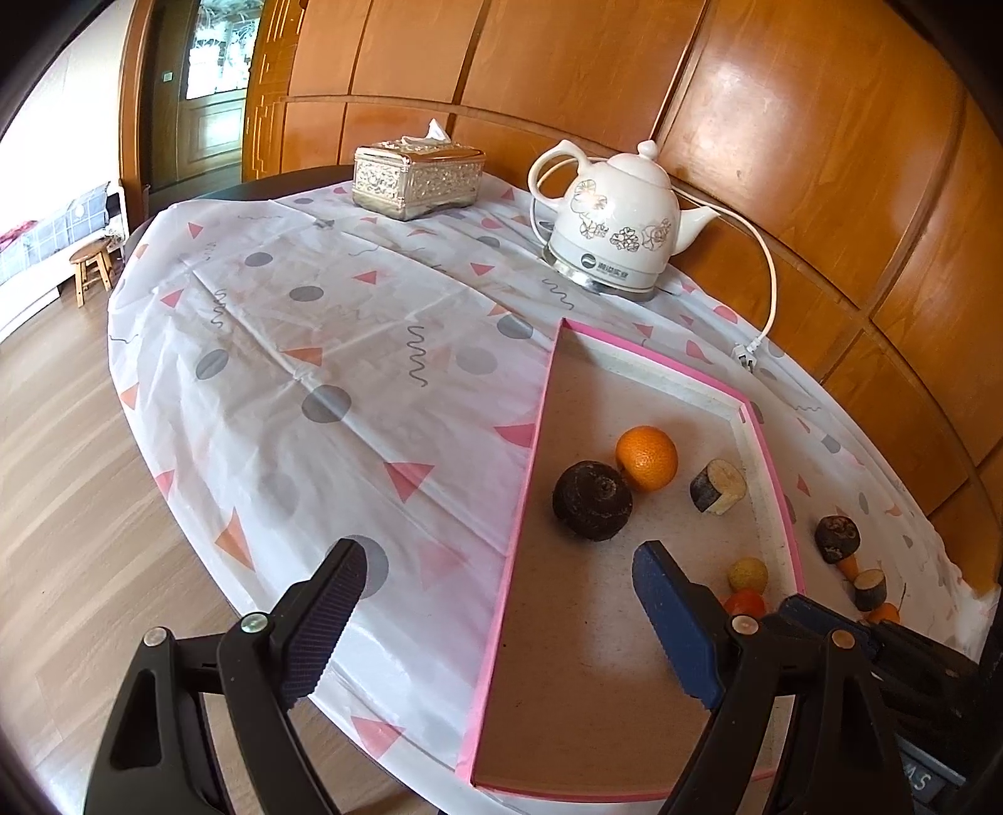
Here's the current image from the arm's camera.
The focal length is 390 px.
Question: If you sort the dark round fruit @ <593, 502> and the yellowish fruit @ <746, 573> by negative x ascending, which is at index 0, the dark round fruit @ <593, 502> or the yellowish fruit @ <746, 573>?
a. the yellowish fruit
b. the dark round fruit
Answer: a

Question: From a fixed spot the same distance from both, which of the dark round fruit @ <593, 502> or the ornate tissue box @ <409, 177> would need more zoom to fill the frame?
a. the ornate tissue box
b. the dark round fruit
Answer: b

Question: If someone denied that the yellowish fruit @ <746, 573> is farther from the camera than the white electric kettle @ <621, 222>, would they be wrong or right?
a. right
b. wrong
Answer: a

